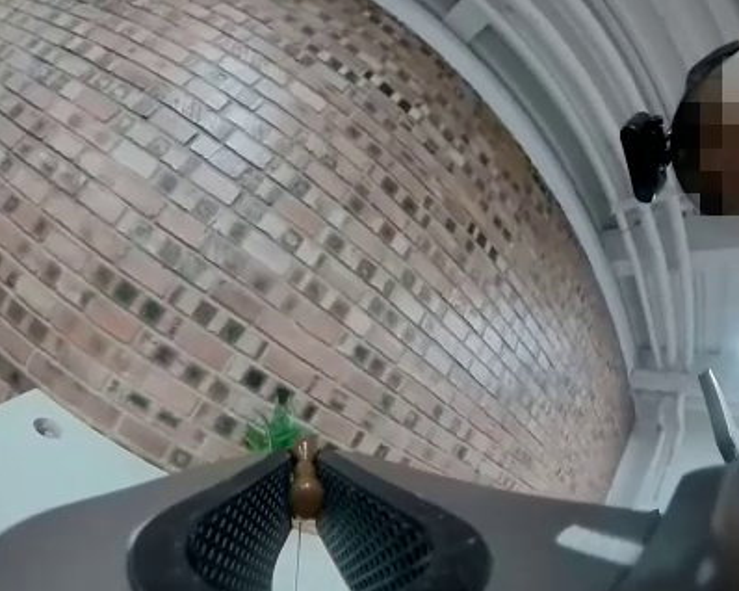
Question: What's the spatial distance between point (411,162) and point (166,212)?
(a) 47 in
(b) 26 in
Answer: b

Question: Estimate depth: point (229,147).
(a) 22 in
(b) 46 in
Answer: a

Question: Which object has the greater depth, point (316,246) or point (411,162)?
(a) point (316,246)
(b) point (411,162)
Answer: b

